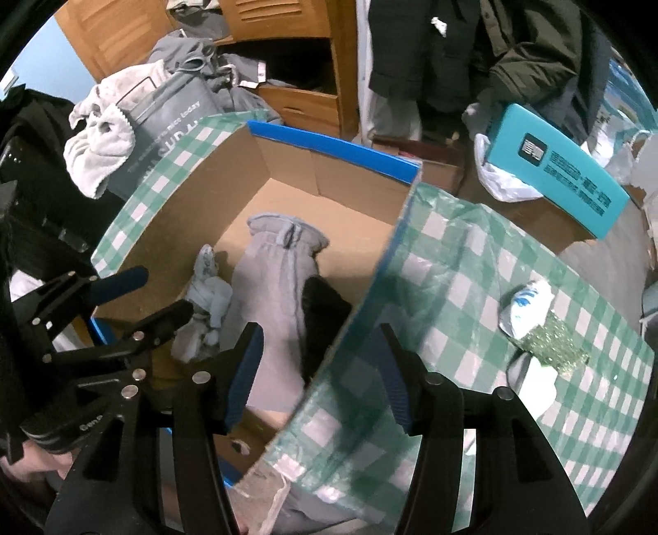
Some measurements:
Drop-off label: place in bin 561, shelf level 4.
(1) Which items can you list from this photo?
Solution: Open cardboard box, bundled fabric items, checkered cloth, teal box, clothes, black grippers
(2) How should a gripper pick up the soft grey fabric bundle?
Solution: Pinch it gently around the middle and lift
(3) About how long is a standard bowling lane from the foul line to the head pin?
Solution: It is about 60 feet, or roughly 18 metres, long.
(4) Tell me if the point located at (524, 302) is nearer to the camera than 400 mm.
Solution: yes
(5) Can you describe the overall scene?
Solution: Black gripper jaws reach over an open cardboard box with bundled fabric items inside. A green and white checkered covering lies around it, with a few small items on the right. Clothes, wooden furniture and a teal box fill the cluttered background.
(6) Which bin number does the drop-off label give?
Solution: Bin 561
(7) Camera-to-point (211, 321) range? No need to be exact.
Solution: 252 mm
